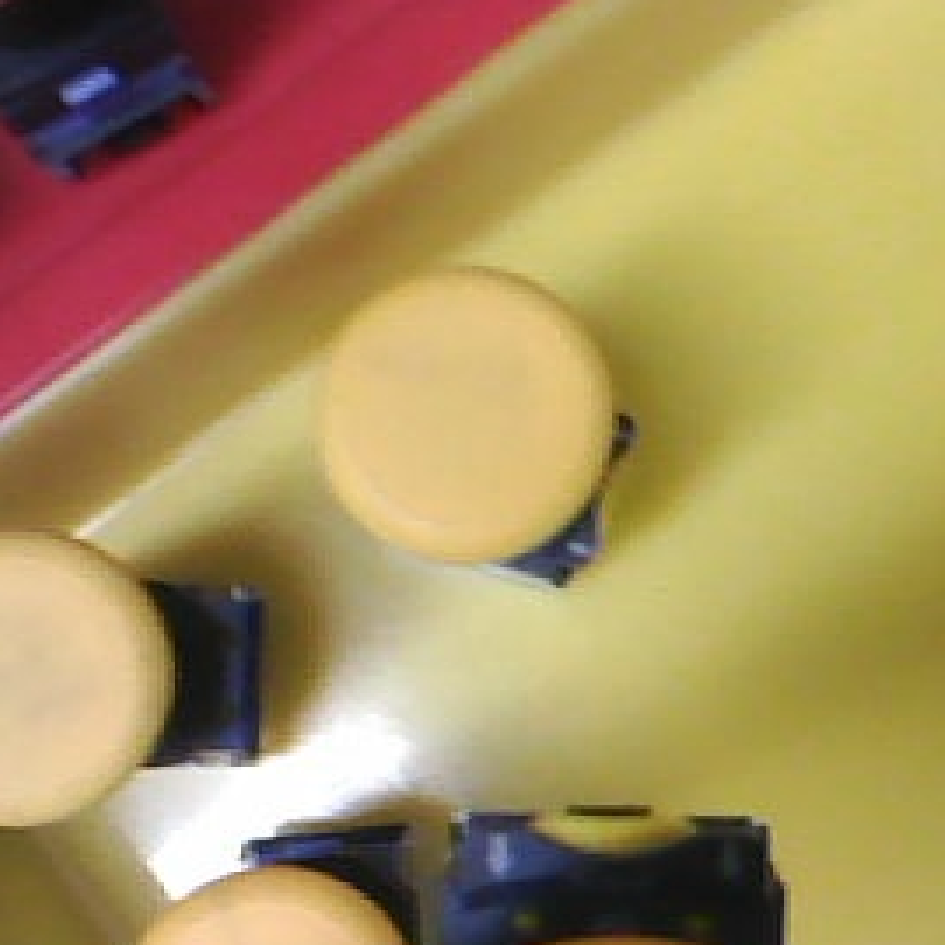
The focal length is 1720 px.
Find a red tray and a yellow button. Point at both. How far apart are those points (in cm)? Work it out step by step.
Red tray: at (320, 36), depth ~ 29.0 cm
Yellow button: at (467, 386), depth ~ 21.9 cm
Gap across the image ~ 7.8 cm
Depth gap = 29.0 - 21.9 = 7.1 cm
Straight-line distance = sqrt(gap across the image**2 + depth gap**2) = sqrt(7.8**2 + 7.1**2) = 10.5 cm
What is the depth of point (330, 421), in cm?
21.9
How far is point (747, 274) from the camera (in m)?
0.29
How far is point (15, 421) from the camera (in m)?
0.27
